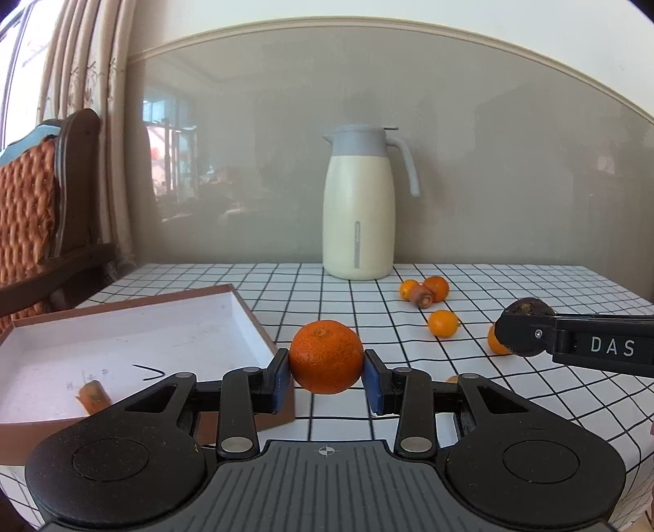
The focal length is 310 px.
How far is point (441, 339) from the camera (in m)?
0.345
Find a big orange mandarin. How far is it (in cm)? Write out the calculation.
Position in the image: (326, 356)
Edge pixels: (288, 357), (364, 357)
Span in pixels = 364 − 288 = 76 px
Physical span ≈ 3.5 cm
Distance from the camera = focal length × physical span ÷ span in pixels = 310 × 3.5 ÷ 76 = 14.3 cm
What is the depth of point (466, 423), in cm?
7.4
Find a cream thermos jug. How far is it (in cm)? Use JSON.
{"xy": [359, 205], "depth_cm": 49.6}
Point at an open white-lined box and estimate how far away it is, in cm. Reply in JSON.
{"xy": [135, 340], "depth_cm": 31.7}
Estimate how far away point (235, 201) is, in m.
0.636
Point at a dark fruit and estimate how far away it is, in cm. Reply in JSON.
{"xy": [531, 306], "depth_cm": 16.2}
